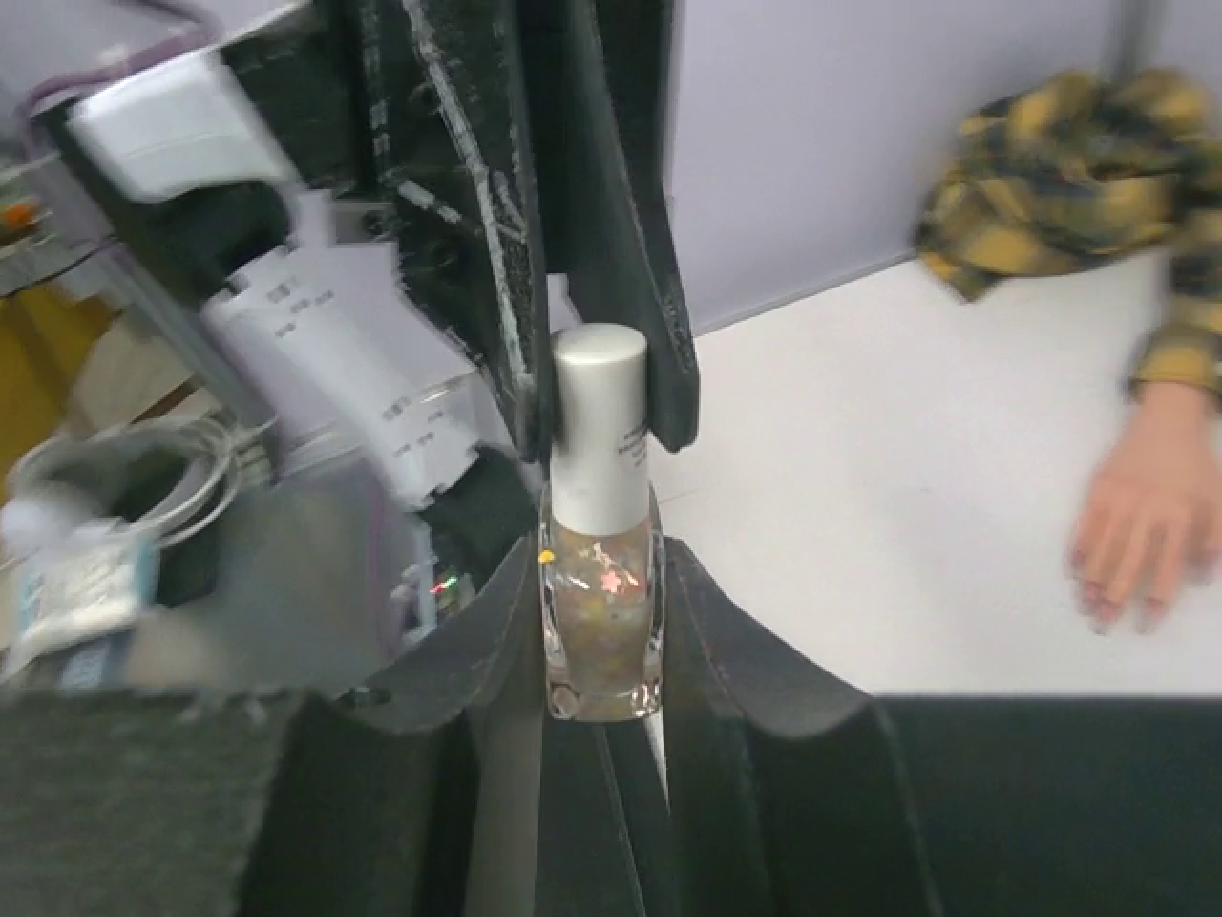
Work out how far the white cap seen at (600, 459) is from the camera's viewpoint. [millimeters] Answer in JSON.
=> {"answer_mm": 115}
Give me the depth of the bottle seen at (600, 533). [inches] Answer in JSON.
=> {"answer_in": 4.7}
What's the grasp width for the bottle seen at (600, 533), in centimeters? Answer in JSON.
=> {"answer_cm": 2.0}
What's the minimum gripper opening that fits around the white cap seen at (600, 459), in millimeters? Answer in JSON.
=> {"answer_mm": 13}
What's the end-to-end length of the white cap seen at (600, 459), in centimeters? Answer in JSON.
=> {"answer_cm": 3.3}
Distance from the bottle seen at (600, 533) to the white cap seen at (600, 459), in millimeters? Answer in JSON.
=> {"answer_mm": 13}
